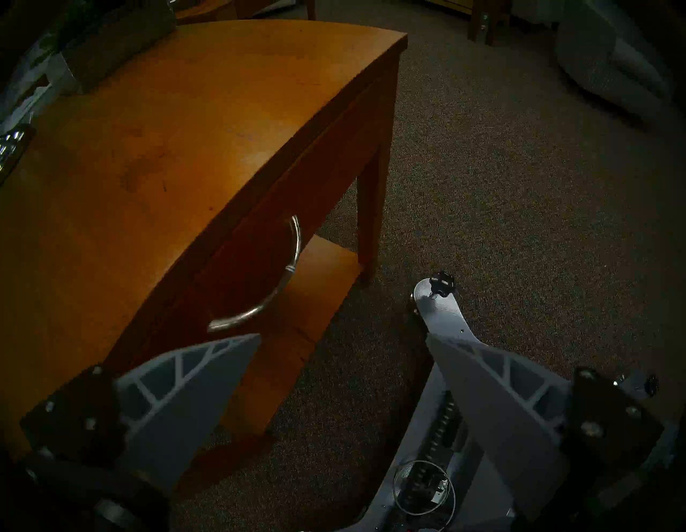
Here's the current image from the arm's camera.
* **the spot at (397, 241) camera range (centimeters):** 83
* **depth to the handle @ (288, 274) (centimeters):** 20
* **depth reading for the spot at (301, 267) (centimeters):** 68
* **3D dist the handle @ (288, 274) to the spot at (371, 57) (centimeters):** 20
